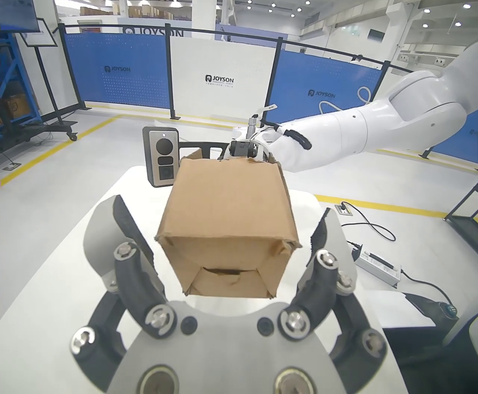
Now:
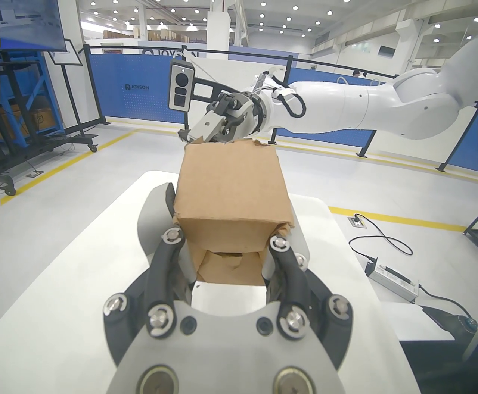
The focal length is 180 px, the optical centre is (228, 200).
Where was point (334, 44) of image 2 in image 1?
[324, 26]
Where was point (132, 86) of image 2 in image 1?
[112, 68]
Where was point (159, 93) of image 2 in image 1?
[142, 75]
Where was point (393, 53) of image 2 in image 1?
[382, 38]
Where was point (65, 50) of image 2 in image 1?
[38, 31]
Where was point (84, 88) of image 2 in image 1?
[60, 71]
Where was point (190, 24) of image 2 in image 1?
[174, 0]
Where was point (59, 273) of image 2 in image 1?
[45, 287]
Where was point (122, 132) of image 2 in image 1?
[103, 118]
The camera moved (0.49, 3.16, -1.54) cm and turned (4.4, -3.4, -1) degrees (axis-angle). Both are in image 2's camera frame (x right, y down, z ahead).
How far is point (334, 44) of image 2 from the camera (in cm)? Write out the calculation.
In image 1: (324, 26)
Lens distortion: too large to triangulate
Depth by eye ~ 506.4 cm
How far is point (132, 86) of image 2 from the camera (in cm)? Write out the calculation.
In image 1: (112, 68)
Lens distortion: too large to triangulate
Depth by eye ~ 258.0 cm
